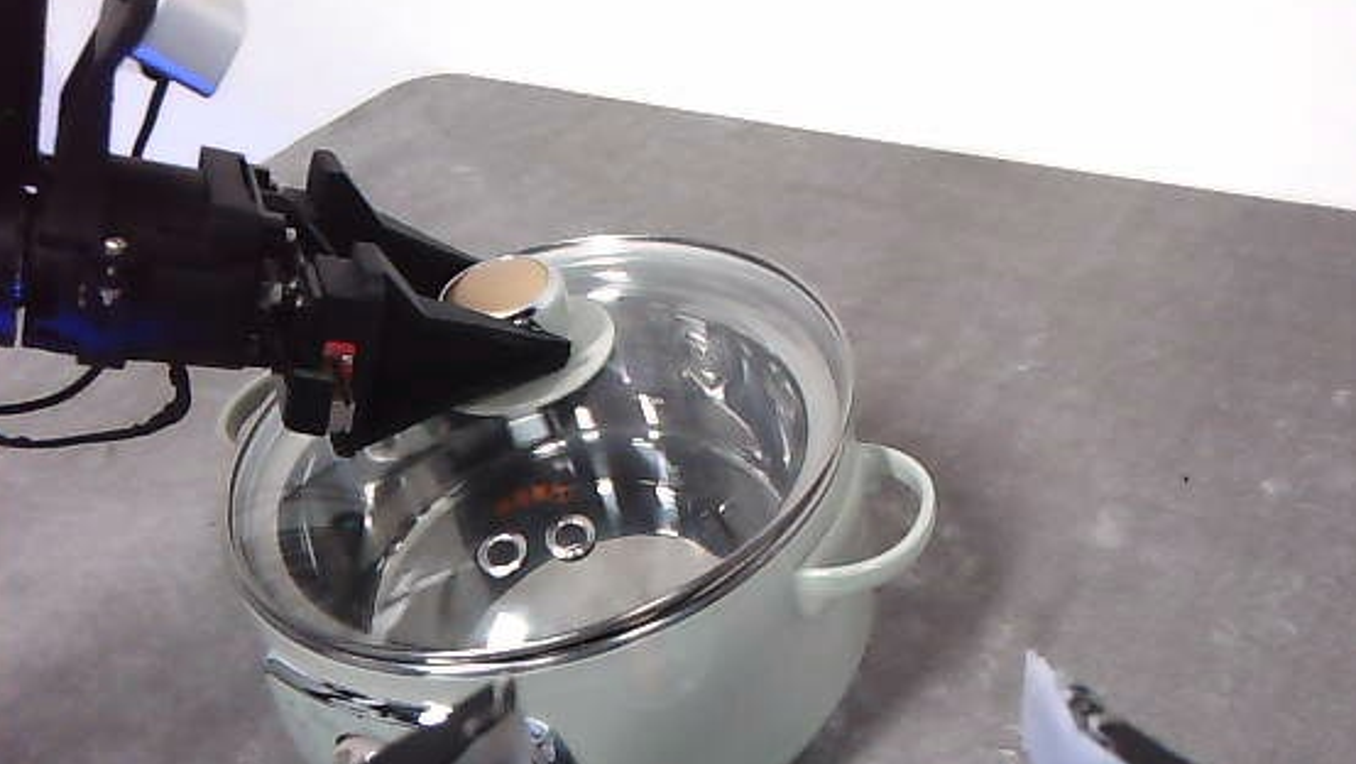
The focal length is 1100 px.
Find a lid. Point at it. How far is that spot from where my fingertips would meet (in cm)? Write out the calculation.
Where the fingertips would meet: pixel (782, 706), depth ≈ 13.4 cm
Lid: pixel (500, 532), depth ≈ 51.7 cm
Forward = object depth - fingertip depth = 51.7 - 13.4 = 38.3 cm
Right of the fingertips ≈ -13.3 cm
Down from the fingertips ≈ -0.8 cm
Straight-line distance = √(forward² + right² + down²) = √(38.3² + (-13.3)² + (-0.8)²) = 40.6 cm
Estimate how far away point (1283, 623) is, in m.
0.489
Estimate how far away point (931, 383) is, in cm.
63.8
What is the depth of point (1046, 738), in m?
0.125
